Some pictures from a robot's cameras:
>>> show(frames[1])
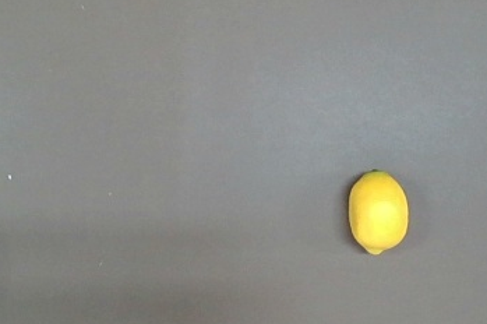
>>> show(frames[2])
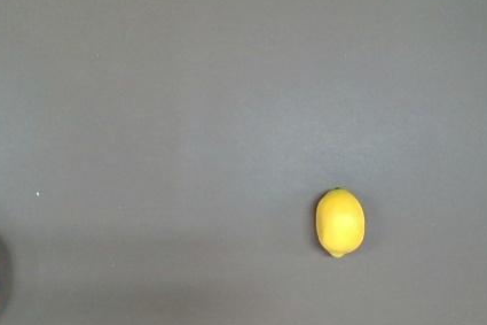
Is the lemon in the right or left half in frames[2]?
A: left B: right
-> B
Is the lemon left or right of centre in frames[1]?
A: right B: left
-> A
